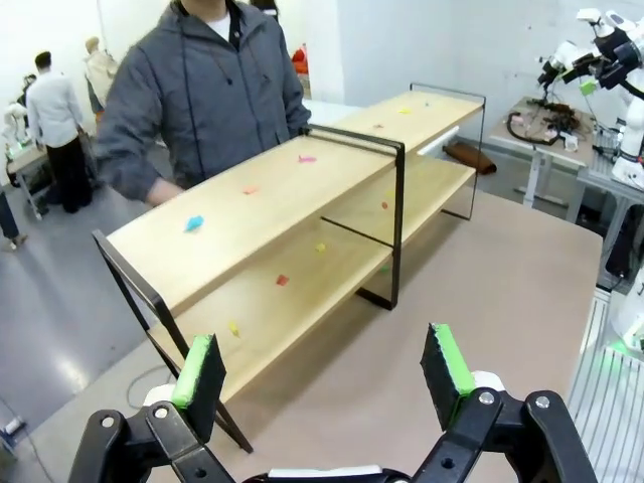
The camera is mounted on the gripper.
- which is nearer, point [360, 345] or point [575, 33]
- point [360, 345]
- What's the z-distance of point [137, 359] from the camera?
- 1.66 meters
- For this photo, is point [106, 354] or point [238, 258] closer to the camera?
- point [238, 258]
- Is distance camera to point [106, 283] smaller than 1 meter?
- no
- Is point [449, 66] more distant from the camera than 7 meters?
- no
